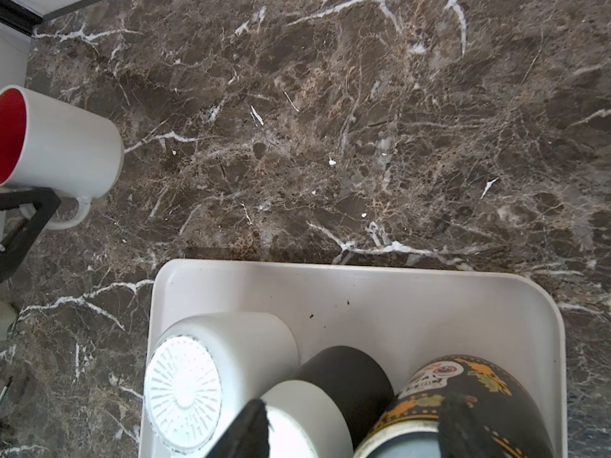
To end up at the mug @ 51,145, should the tray @ 412,315 be nudged left or right?
A: left
B: right
Answer: A
Which is it in the photo: is the mug up or down from the tray @ 412,315?
A: up
B: down
Answer: A
